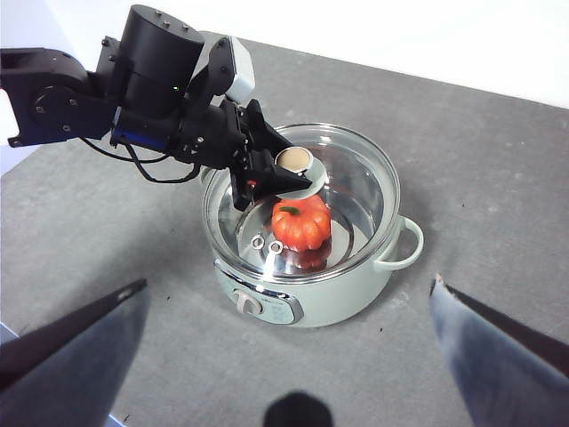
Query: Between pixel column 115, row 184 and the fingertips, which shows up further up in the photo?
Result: pixel column 115, row 184
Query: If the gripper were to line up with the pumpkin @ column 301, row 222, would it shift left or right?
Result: right
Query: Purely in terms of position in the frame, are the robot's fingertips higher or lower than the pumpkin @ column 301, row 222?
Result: lower
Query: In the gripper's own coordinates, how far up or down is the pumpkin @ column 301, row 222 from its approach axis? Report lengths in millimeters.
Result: down: 121 millimeters
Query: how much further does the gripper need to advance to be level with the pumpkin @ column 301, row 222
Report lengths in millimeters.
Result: 347 millimeters
